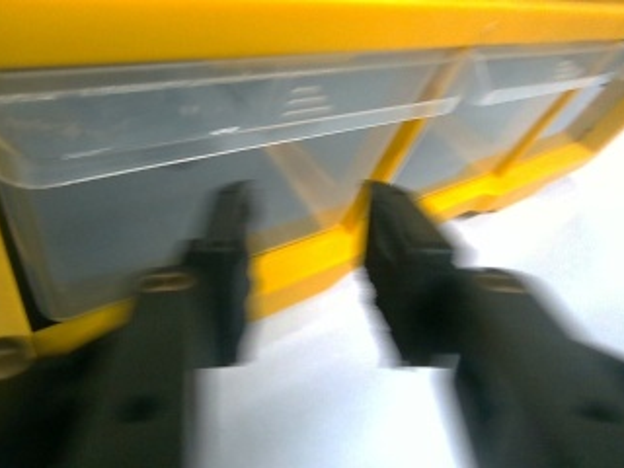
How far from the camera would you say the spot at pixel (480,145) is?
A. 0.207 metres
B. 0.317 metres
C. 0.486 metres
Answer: A
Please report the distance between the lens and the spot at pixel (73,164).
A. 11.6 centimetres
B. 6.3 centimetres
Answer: B
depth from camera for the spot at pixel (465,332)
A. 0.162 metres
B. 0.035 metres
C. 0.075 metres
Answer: C
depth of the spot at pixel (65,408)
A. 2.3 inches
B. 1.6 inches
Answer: A
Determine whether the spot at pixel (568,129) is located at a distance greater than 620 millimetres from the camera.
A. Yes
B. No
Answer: B
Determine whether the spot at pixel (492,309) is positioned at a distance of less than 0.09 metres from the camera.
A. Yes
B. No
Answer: A
